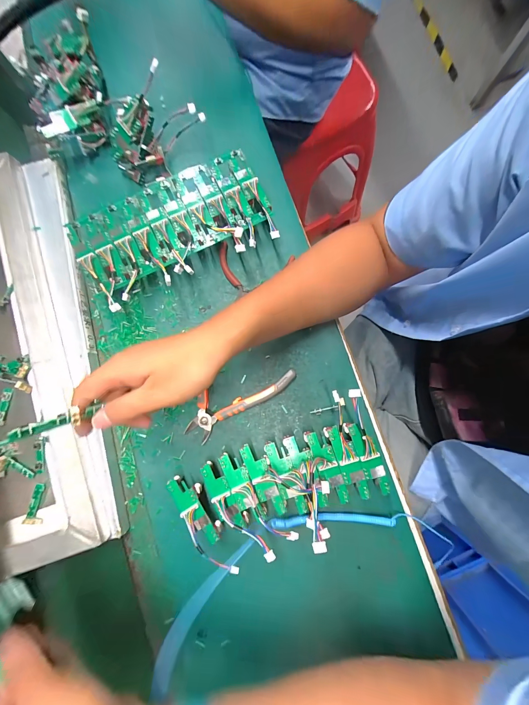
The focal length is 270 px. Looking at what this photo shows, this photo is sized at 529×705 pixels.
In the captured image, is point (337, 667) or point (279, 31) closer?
point (337, 667)

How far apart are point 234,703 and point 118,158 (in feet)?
1.947

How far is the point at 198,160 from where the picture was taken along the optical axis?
440 millimetres

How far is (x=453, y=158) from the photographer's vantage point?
0.234 meters

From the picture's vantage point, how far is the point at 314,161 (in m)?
0.751

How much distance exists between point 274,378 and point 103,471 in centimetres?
24.3

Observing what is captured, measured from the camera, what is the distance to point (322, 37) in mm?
433

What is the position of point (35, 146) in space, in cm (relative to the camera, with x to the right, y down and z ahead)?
(-35.8, -32.1, 42.6)

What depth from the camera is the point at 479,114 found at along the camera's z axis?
1.164 metres

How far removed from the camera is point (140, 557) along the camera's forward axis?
341 mm

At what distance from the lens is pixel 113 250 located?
0.346 metres

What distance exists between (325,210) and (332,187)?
110 mm

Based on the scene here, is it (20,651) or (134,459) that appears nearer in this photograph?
(20,651)

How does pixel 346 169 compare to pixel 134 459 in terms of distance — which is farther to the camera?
pixel 346 169

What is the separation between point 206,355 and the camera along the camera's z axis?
0.240m

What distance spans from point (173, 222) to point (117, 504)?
36.4cm

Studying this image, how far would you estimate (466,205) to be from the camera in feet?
0.764

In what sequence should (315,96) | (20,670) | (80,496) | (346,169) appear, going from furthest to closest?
(346,169)
(315,96)
(80,496)
(20,670)

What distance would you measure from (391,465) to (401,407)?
0.136 meters

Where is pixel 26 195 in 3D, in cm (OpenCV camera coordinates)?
(-33.4, -22.1, 38.3)

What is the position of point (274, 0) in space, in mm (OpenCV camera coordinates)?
(12, -449, 349)

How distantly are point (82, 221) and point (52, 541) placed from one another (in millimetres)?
384

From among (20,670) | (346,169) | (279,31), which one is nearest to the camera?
(20,670)
